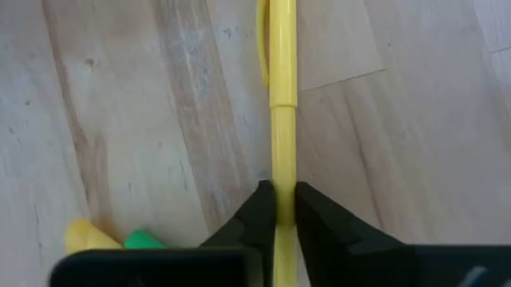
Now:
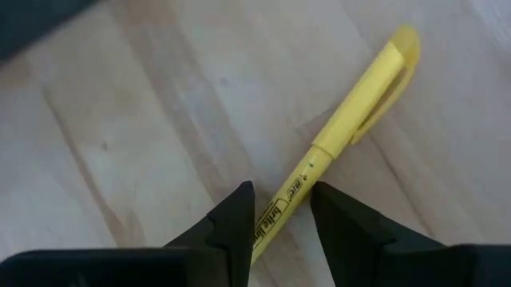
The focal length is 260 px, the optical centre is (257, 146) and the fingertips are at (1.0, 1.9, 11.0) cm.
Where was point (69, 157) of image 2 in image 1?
[52, 63]
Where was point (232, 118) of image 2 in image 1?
[225, 68]
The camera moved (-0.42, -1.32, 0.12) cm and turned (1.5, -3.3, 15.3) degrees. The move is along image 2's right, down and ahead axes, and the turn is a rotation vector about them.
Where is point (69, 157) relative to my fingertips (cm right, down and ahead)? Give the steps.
Same point in image 1: (52, 63)
Lens distortion: small
Corrected for the turn = (52, 63) rotated by (-1.5, 3.3, -15.3) degrees = (63, 126)
Disparity in y = 126 - 157 = -31 px
Pixels from centre = 126 - 146 = -20 px
Depth = (focal length · move down - pixels from centre · move ahead) / disparity = (260 · (-1.32) - (-20) · 0.12) / (-31) = (-343.2 - (-2.4)) / (-31) = -340.8 / (-31) = 11.0 cm
Right of the camera ≈ -8.1 cm
Down from the camera ≈ 0.5 cm
From the fingertips = (right, down, depth) - fingertips = (-8.1, 0.5, 11.0) - (1.0, 1.9, 11.0) = (-9.1, -1.4, 0.0) cm
Between the fingers? no
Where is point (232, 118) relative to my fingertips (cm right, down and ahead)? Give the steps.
Same point in image 1: (225, 68)
Lens distortion: small
Corrected for the turn = (225, 68) rotated by (-1.5, 3.3, -15.3) degrees = (222, 85)
Disparity in y = 85 - 118 = -33 px
Pixels from centre = 85 - 146 = -61 px
Depth = (focal length · move down - pixels from centre · move ahead) / disparity = (260 · (-1.32) - (-61) · 0.12) / (-33) = (-343.2 - (-7.32)) / (-33) = -335.88 / (-33) = 10.2 cm
Right of the camera = (x - centre x) · depth / focal length = (232 - 257) · 10.2 / 260 = -1.0 cm
Down from the camera = (y - centre y) · depth / focal length = (118 - 146) · 10.2 / 260 = -1.1 cm
From the fingertips = (right, down, depth) - fingertips = (-1.0, -1.1, 10.2) - (1.0, 1.9, 11.0) = (-2.0, -3.0, -0.8) cm
Between the fingers? no
